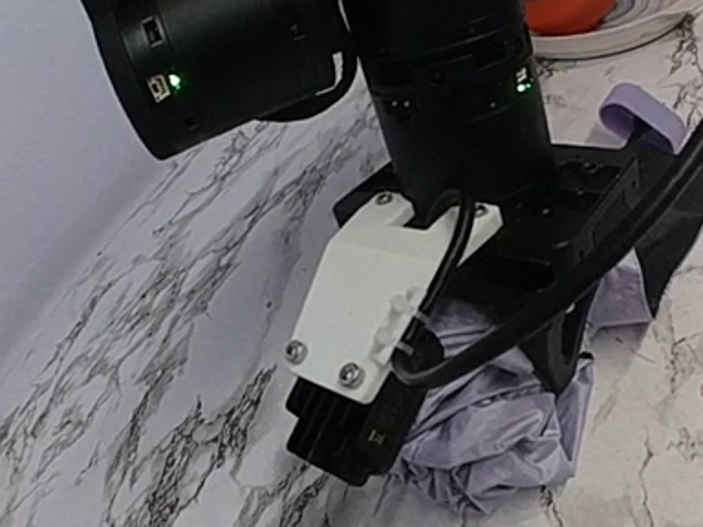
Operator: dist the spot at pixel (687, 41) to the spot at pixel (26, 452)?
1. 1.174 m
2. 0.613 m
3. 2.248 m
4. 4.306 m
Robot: 2
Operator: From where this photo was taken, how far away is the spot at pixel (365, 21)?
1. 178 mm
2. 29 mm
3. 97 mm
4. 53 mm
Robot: 1
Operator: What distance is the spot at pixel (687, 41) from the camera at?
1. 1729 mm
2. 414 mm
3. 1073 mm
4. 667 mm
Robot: 2
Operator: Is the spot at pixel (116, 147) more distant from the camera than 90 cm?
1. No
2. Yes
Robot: 1
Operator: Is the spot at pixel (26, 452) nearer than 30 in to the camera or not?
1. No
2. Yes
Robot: 2
